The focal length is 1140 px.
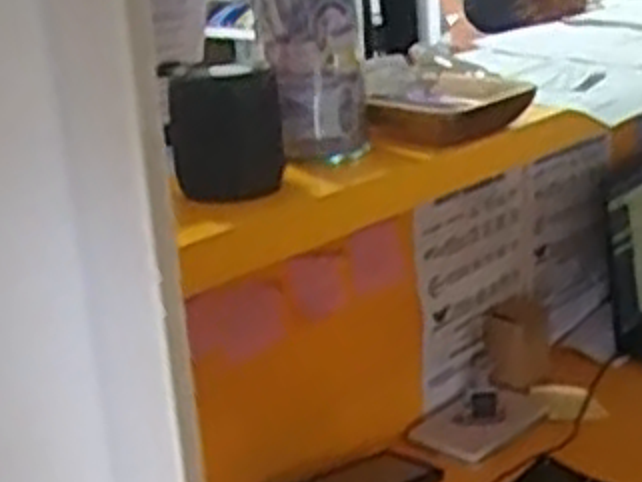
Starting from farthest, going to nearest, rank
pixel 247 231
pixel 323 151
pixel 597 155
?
pixel 597 155, pixel 323 151, pixel 247 231

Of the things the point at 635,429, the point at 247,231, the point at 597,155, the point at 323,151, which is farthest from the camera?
the point at 597,155

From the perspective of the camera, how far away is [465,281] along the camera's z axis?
4.326 ft

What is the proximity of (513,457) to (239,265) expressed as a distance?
50.9 centimetres

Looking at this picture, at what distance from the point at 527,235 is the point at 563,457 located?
12.73 inches

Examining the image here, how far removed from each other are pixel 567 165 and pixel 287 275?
45.4cm

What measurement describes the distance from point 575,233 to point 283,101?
0.591m

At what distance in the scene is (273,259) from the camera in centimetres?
79.4

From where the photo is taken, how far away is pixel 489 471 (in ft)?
3.743

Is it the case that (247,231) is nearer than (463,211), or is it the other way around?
(247,231)

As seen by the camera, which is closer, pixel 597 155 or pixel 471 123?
pixel 471 123

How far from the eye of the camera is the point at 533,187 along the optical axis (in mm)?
1351

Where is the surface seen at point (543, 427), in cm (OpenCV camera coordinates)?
(24.2, 20.3, 124.4)

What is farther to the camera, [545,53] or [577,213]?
[577,213]

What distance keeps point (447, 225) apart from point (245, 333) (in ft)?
1.002

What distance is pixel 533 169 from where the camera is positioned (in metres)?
1.337

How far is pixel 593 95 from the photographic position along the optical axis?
1.235 metres

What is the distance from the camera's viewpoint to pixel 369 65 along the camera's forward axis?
0.976 meters

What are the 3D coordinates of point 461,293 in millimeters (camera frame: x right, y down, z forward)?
(162, 60, 1316)

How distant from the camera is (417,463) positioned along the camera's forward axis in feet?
3.818

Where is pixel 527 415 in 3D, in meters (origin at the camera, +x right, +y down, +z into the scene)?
(0.227, 0.191, 1.256)

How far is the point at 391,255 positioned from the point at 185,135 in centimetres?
30.2

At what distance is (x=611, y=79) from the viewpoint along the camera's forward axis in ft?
4.084
